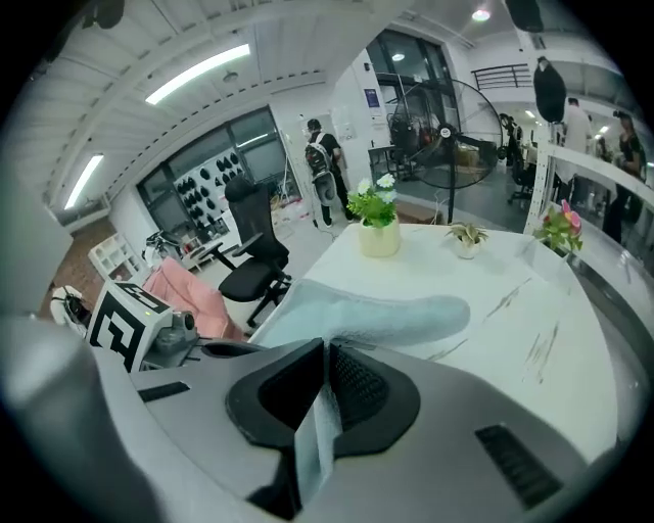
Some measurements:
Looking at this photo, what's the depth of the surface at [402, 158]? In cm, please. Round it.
Depth: 299 cm.
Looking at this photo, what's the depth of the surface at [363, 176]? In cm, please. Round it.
Depth: 273 cm.
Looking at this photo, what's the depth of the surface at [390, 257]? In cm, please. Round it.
Depth: 36 cm.
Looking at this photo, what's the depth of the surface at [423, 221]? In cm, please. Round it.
Depth: 156 cm.
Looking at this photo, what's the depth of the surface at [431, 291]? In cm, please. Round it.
Depth: 25 cm.
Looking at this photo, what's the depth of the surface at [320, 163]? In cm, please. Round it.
Depth: 184 cm.
